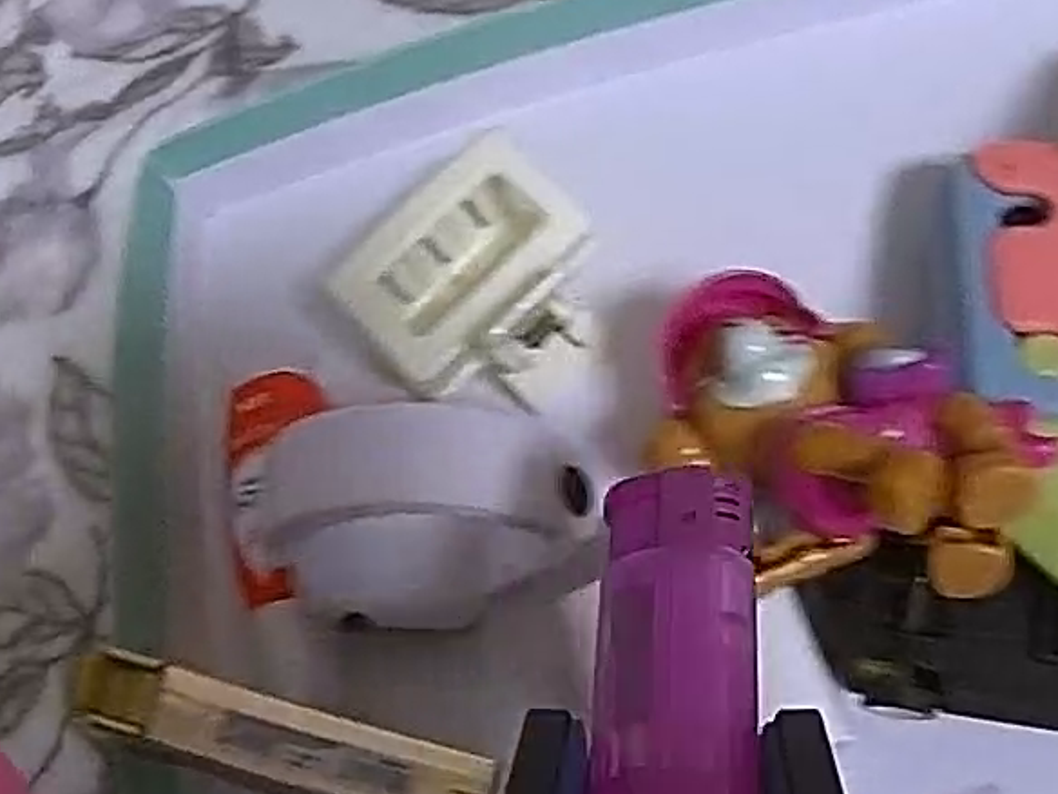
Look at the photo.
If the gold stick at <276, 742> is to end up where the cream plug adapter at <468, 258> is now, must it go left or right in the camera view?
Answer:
Right.
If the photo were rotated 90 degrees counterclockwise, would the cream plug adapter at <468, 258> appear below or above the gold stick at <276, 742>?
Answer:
Above.
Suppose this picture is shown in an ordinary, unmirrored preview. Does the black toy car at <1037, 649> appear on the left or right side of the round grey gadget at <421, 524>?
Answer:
Right.
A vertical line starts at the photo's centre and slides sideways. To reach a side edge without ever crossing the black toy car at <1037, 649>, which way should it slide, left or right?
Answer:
Left.
